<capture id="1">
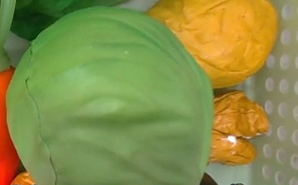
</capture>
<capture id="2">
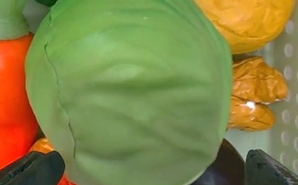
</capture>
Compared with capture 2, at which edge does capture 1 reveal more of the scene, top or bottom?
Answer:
top
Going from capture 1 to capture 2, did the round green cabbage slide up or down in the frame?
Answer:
up
